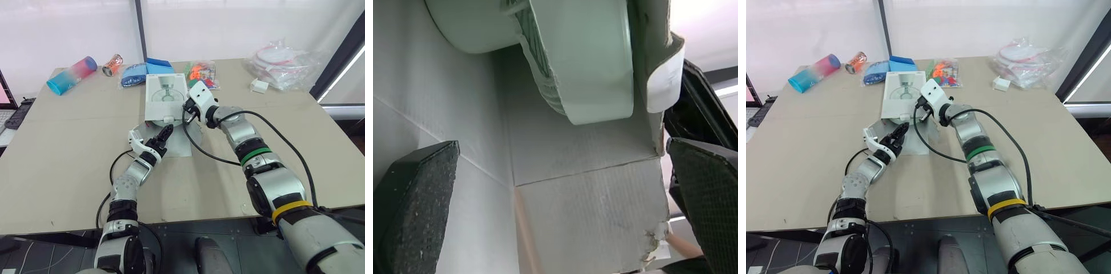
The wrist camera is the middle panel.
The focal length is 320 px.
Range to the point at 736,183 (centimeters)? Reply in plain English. The photo places the point at 736,183 at a depth of 6.9 centimetres.
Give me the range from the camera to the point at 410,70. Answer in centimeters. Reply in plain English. Measured from the camera, the point at 410,70 is 10.2 centimetres away.
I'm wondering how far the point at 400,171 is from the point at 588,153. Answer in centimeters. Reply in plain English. Straight-line distance, the point at 588,153 to the point at 400,171: 10.8 centimetres.
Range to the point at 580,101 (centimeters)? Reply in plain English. The point at 580,101 sits 10.3 centimetres from the camera.
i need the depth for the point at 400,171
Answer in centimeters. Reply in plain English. In this image, the depth of the point at 400,171 is roughly 7.3 centimetres.
